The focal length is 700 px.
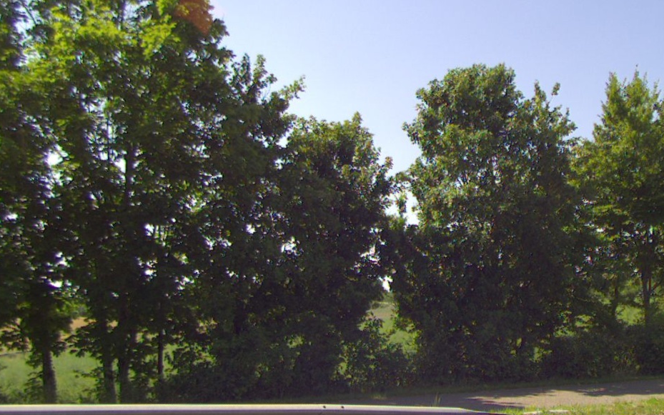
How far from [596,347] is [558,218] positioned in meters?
3.74

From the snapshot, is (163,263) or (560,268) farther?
(560,268)

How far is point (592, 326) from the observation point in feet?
57.1

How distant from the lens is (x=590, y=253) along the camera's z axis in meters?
18.4

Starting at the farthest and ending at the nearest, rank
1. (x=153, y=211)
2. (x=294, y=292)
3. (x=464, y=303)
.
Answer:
(x=464, y=303), (x=294, y=292), (x=153, y=211)

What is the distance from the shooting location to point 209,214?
14778 mm

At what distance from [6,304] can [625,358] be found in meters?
14.4

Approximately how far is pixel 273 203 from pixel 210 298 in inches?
82.3

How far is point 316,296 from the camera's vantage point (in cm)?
1526

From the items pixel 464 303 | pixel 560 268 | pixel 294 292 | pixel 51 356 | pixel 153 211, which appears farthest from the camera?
pixel 560 268

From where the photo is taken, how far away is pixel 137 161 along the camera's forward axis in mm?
13896

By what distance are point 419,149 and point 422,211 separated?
1.77 meters

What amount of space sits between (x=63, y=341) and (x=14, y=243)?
2.07m

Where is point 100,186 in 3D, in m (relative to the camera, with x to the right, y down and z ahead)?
(-4.17, -0.32, 13.37)

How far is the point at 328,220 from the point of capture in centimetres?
1429

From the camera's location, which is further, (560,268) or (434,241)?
(560,268)

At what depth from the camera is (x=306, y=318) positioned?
14.1 m

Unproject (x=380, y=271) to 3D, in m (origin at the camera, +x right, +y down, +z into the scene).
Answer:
(1.10, 1.38, 15.69)

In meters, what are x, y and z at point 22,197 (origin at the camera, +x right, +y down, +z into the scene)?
(-5.12, -0.12, 12.35)

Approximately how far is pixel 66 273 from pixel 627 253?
50.2 feet

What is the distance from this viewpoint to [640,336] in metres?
17.7

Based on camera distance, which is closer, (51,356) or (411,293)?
(51,356)

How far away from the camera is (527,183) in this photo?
17579mm
